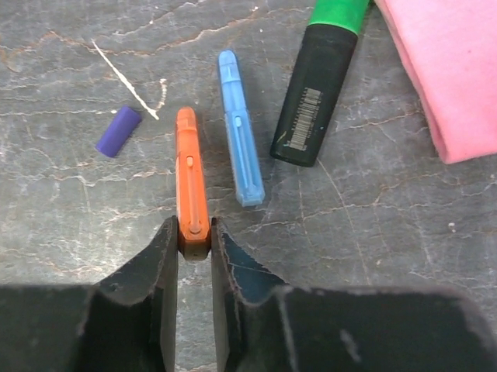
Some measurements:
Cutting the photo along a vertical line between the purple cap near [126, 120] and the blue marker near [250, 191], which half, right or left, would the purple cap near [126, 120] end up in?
Left

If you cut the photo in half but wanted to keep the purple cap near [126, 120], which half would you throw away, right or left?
Right

